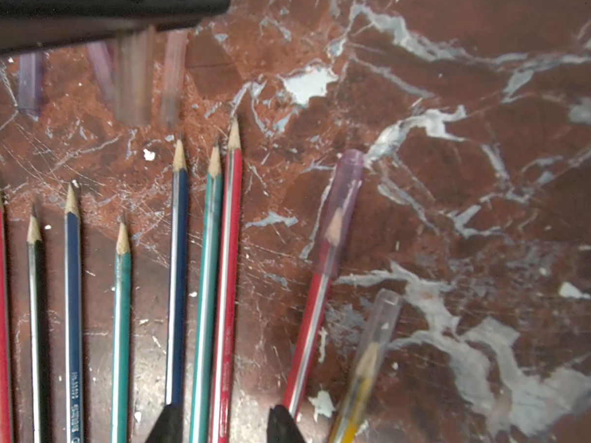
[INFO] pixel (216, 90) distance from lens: 0.149 meters.
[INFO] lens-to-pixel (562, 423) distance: 0.135 meters.
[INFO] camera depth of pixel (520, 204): 0.142 meters.
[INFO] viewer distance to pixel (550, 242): 0.141 meters.
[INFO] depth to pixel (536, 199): 0.142 meters.
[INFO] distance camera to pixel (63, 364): 0.140 meters.
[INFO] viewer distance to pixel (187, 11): 0.084 meters.
